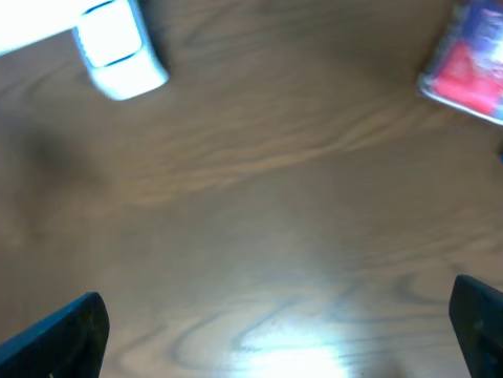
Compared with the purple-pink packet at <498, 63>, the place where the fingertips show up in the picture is lower.
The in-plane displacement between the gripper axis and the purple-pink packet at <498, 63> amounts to 0.269 m right and 0.039 m up.
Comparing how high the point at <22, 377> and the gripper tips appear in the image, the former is lower.
